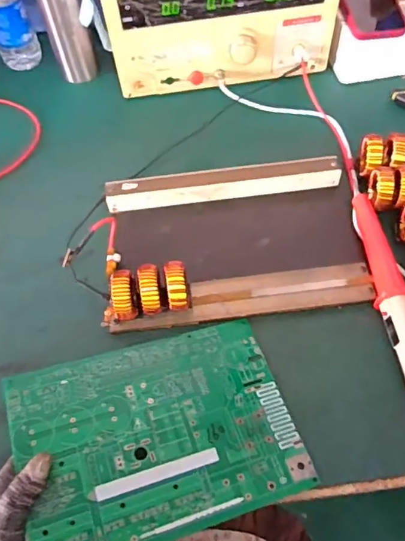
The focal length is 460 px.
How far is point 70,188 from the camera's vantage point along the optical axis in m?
0.619

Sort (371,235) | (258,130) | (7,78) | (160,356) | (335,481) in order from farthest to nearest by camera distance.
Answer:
(7,78)
(258,130)
(371,235)
(160,356)
(335,481)

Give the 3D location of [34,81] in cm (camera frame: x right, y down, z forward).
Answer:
(-27.4, -30.8, 77.1)

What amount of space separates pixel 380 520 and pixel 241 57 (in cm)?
98.3

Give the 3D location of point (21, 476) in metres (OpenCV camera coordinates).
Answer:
(-0.146, 0.166, 0.366)

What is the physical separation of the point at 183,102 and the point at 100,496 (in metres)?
0.551

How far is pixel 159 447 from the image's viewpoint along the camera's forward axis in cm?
41.4

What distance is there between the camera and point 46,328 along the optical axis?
518mm

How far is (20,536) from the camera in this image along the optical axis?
0.351 meters

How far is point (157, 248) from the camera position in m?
0.557

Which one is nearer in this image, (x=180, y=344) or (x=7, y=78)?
(x=180, y=344)

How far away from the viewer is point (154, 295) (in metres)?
0.471

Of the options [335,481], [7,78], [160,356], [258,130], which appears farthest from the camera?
[7,78]

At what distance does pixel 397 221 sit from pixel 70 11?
534 millimetres

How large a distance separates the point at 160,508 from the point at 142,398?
0.326 feet

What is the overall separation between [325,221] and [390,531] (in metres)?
0.799

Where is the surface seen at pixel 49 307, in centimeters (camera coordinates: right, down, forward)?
(-17.6, 4.3, 53.2)

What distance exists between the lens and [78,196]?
2.011 ft

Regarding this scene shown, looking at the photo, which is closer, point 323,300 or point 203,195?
point 323,300

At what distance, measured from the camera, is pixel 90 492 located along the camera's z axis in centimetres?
38.2

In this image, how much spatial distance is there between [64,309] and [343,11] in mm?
563

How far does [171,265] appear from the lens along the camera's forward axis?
0.479 m

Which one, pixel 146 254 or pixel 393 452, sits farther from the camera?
pixel 146 254
